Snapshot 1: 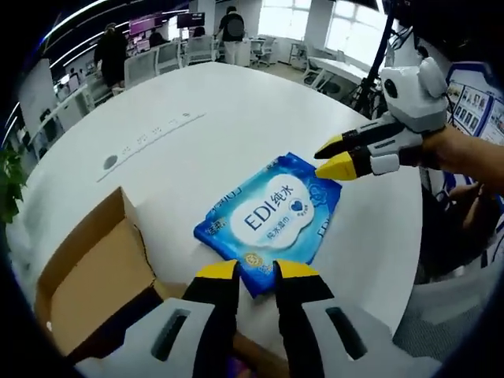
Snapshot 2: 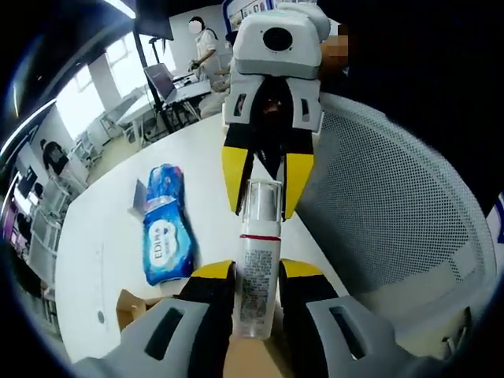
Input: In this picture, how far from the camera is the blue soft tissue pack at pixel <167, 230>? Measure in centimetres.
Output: around 30 centimetres
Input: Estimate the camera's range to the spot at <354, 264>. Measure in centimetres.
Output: around 24 centimetres
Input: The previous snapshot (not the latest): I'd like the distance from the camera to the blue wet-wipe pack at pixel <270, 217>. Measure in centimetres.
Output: around 18 centimetres
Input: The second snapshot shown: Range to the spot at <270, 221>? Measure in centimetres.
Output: around 11 centimetres
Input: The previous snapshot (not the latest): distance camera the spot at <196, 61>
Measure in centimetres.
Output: around 219 centimetres
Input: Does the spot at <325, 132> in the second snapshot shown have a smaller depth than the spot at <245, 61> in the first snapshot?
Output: yes
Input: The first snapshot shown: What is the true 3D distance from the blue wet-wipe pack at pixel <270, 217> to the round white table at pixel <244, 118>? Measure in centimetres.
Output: around 26 centimetres
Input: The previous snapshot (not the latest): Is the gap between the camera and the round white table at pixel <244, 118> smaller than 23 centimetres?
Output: no
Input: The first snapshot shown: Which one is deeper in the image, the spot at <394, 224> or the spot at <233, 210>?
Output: the spot at <394, 224>
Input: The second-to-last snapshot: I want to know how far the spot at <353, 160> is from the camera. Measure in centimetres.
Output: around 14 centimetres
